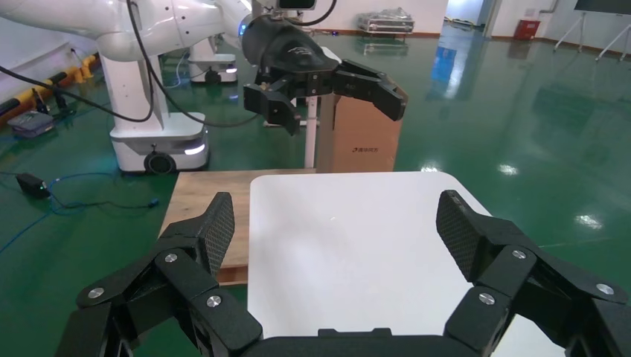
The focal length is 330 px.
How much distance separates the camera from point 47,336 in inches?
50.75

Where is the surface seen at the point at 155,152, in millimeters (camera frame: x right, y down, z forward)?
(-1094, -204, 2187)

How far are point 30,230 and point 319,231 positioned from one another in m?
1.923

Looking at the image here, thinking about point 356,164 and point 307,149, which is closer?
point 356,164

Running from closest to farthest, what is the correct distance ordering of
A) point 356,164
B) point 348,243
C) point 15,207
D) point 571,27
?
point 348,243, point 356,164, point 15,207, point 571,27

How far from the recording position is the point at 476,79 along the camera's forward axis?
484.3 cm

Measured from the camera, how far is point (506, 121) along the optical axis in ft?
11.714

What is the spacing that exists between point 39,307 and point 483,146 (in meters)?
3.375

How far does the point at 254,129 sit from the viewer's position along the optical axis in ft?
10.413

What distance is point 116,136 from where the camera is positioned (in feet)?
6.821

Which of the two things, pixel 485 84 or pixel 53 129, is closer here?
pixel 53 129

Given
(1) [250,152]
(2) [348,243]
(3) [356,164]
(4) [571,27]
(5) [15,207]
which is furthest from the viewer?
(4) [571,27]

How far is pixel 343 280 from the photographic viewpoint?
0.608 m

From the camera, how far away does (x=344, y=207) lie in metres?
0.788

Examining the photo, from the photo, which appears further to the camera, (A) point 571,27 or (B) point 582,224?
(A) point 571,27

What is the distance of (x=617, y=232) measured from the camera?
209.3 centimetres

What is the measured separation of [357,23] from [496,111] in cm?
515.6

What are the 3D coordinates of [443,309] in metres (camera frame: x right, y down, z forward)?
(0.217, 0.221, 0.557)

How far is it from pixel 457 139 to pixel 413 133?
16.73 inches

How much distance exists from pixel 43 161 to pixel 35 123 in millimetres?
595

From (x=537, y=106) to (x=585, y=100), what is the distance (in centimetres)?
81.0

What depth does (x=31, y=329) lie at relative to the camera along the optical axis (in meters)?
1.314

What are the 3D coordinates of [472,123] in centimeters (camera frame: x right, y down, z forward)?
(168.0, -63.5, 351.4)
